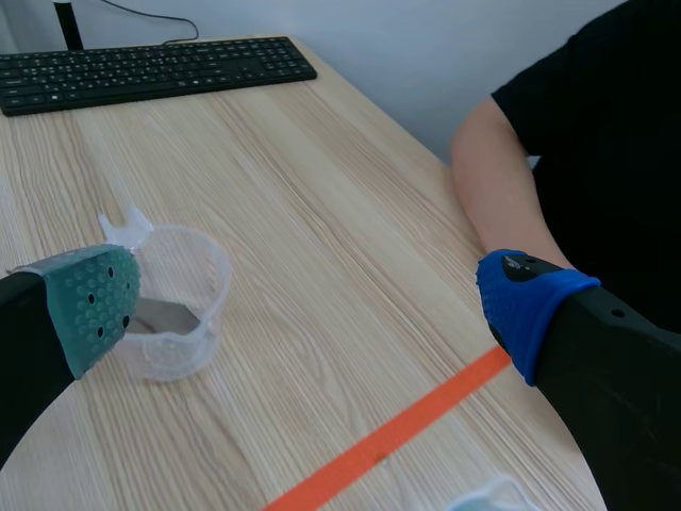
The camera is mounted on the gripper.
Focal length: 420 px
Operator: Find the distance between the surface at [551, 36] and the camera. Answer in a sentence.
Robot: The photo places the surface at [551, 36] at a depth of 68.3cm.
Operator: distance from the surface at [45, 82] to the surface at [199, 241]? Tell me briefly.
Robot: Straight-line distance, the surface at [45, 82] to the surface at [199, 241]: 38.6cm.
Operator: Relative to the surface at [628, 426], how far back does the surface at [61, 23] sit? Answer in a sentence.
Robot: The depth of the surface at [61, 23] exceeds that of the surface at [628, 426] by 52.8cm.
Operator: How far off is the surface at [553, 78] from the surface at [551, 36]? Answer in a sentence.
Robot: The distance of the surface at [551, 36] from the surface at [553, 78] is about 28.7cm.
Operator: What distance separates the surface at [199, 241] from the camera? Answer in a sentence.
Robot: From the viewpoint of this photo, the surface at [199, 241] is 30.1cm away.
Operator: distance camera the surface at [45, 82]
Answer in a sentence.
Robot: The surface at [45, 82] lies at roughly 50.2cm from the camera.
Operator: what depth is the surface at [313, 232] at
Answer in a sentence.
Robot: The range from the camera to the surface at [313, 232] is 44.1cm.
